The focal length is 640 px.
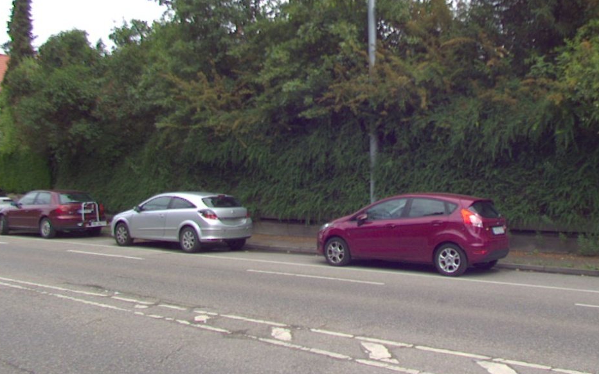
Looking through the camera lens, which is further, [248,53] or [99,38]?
[99,38]

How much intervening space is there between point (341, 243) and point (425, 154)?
3.94m

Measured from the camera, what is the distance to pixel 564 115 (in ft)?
40.7

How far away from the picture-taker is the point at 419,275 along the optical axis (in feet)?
36.3

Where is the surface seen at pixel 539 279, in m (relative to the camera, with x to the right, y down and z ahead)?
(4.05, 1.52, 10.53)

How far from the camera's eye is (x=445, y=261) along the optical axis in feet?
37.2

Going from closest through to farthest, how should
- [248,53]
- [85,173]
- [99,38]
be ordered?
[248,53] < [85,173] < [99,38]

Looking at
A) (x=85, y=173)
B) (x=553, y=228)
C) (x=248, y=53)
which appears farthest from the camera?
(x=85, y=173)

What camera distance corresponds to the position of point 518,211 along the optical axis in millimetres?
13607

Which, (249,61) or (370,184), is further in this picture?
(249,61)

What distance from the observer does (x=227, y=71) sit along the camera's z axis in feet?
65.2

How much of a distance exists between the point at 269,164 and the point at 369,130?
128 inches

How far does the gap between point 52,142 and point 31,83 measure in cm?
262

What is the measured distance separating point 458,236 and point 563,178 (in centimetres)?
350

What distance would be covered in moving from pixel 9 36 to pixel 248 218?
73.6 ft

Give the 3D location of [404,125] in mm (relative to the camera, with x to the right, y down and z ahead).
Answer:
(2557, -1440, 15350)

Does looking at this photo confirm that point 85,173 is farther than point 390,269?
Yes

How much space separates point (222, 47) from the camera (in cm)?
1905

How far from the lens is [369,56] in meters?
16.1

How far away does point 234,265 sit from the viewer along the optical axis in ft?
41.5

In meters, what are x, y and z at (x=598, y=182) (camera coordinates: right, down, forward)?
(6.10, -0.08, 12.61)

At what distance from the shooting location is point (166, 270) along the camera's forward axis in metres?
11.9

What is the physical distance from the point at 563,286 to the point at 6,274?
9228 mm
